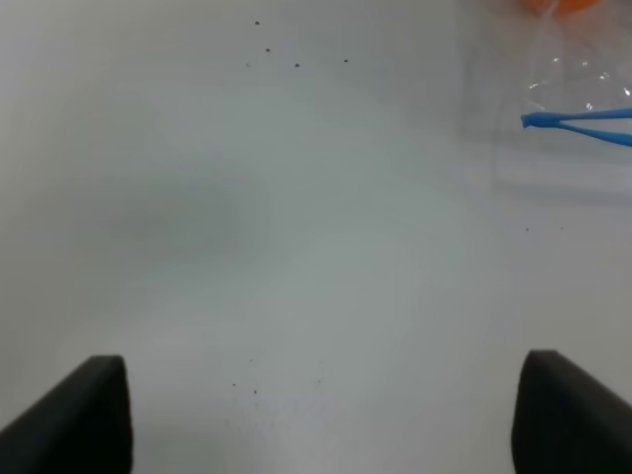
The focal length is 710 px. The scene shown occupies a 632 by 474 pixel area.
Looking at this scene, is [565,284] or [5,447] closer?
[5,447]

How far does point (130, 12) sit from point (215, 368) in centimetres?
27.1

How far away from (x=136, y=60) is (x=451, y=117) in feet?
0.709

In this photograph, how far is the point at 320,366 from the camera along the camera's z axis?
0.384m

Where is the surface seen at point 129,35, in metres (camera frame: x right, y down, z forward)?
(-0.129, -0.139, 0.491)

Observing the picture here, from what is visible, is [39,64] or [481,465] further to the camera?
[39,64]

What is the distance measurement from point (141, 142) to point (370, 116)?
0.151 metres

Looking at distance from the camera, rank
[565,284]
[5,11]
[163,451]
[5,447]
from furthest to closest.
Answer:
[5,11] > [565,284] > [163,451] > [5,447]

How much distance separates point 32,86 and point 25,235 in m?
0.113

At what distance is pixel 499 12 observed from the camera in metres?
0.532

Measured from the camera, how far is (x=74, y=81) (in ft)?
1.530

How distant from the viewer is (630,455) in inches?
3.47

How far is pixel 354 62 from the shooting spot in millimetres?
496

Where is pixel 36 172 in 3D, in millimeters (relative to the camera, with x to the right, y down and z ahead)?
(-169, -39, 429)

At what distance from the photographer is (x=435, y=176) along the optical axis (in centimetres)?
45.4

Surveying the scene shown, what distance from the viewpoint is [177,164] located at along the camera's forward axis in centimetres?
44.1

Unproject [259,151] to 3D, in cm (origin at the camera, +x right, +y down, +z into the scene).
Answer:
(-3.6, -5.5, 45.1)

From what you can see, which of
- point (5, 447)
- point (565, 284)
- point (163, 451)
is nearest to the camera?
point (5, 447)

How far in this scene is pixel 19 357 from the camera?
1.222 ft

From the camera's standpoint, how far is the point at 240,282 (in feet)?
1.327

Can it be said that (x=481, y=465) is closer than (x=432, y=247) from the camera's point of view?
Yes

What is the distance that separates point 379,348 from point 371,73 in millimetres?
202

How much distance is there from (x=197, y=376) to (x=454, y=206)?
18.8cm
